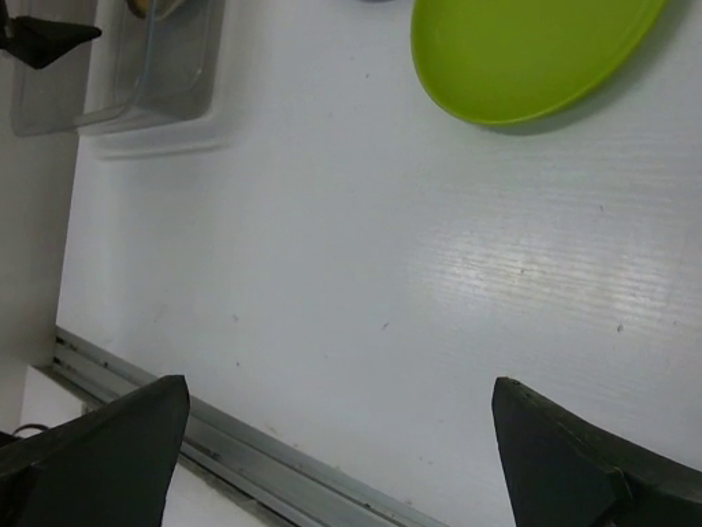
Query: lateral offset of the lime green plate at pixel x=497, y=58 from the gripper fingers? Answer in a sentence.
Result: Centering the tool tip on the lime green plate calls for a sideways translation of 3.4 inches to the right.
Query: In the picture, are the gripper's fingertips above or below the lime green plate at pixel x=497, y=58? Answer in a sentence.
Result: In the picture, the gripper's fingertips are below the lime green plate at pixel x=497, y=58.
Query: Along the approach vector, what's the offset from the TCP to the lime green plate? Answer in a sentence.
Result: Ignoring sideways offset, the lime green plate is ahead of the fingertips along the gripper's pointing direction by 9.3 inches.
